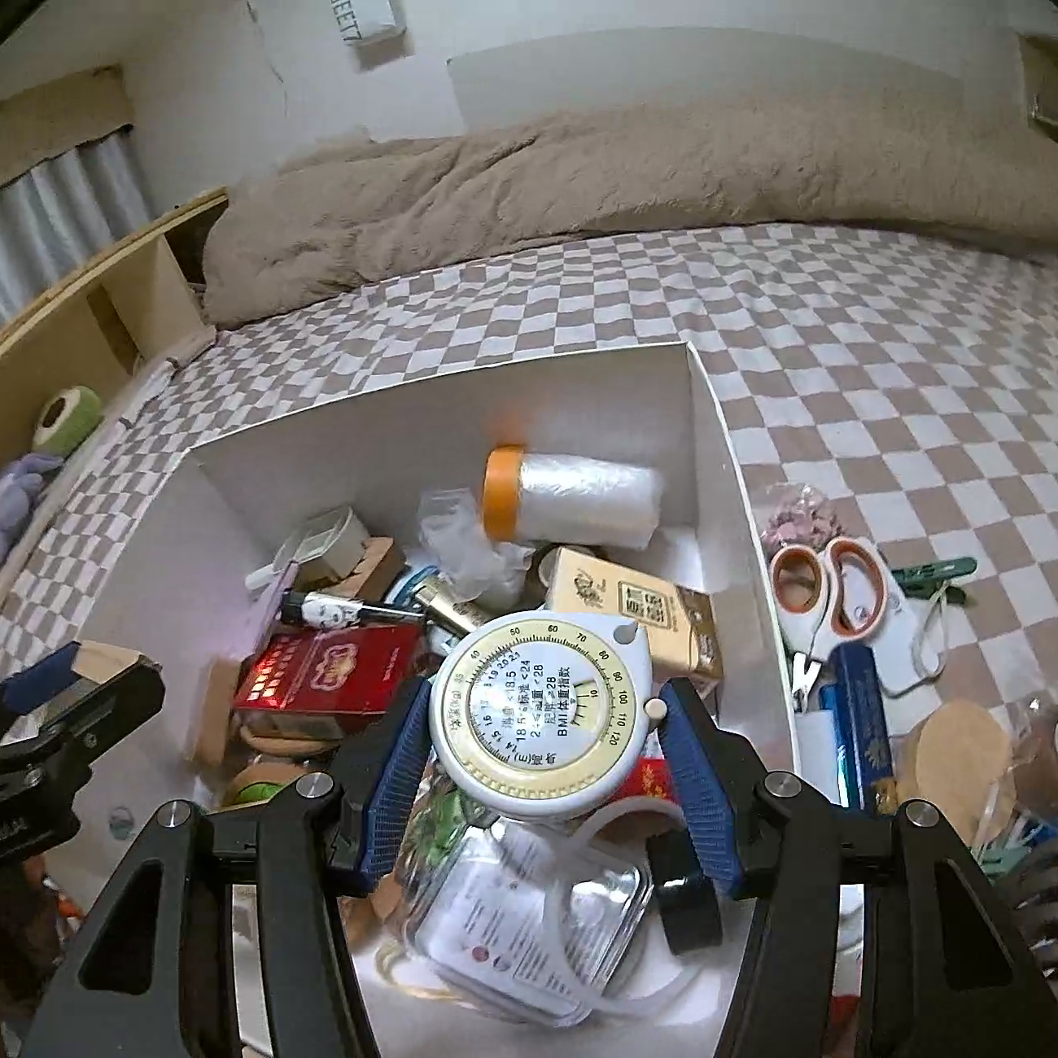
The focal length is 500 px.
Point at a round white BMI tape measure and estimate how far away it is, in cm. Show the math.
Location: (541, 721)
Edges: (430, 714), (647, 714)
Size in the image = 647 - 430 = 217 px
Actual size ~ 4.9 cm
Depth = focal length * actual size / size in the image = 500 * 4.9 / 217 = 11.3 cm
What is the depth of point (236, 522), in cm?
30.4
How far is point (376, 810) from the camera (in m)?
0.073
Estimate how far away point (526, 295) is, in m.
0.546
